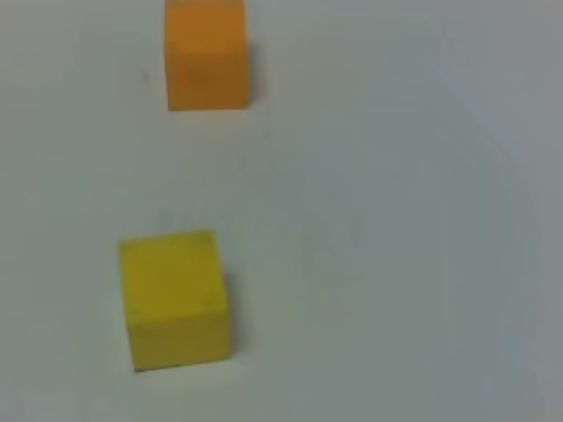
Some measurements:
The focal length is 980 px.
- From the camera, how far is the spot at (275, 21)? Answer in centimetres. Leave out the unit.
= 55.6
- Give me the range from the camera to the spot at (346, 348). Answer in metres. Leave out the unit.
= 0.417
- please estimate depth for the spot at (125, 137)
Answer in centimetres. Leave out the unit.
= 49.0
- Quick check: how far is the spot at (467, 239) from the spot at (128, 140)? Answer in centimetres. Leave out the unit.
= 17.1
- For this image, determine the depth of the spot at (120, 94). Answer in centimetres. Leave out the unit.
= 51.0
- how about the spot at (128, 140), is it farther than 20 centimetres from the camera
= yes
